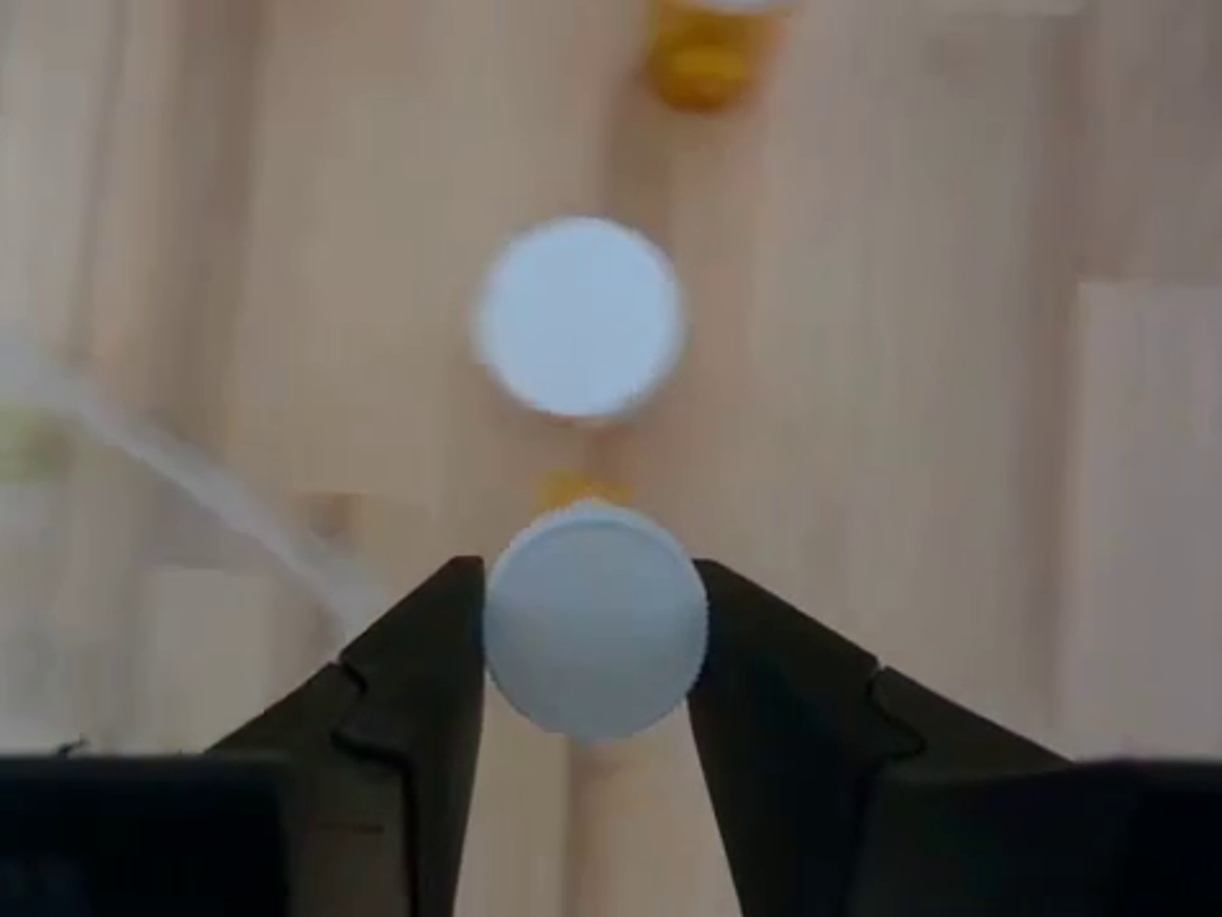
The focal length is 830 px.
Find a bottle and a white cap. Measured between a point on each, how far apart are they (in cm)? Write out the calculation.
Bottle: pixel (718, 32), depth ≈ 20.8 cm
White cap: pixel (598, 600), depth ≈ 9.9 cm
Difference across the image ≈ 13.2 cm
Depth difference = 20.8 - 9.9 = 10.9 cm
Straight-line distance = sqrt(difference across the image^2 + depth difference^2) = sqrt(13.2^2 + 10.9^2) = 17.1 cm
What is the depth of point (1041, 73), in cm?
24.9
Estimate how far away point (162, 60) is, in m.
0.267
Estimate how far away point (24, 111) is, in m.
0.269
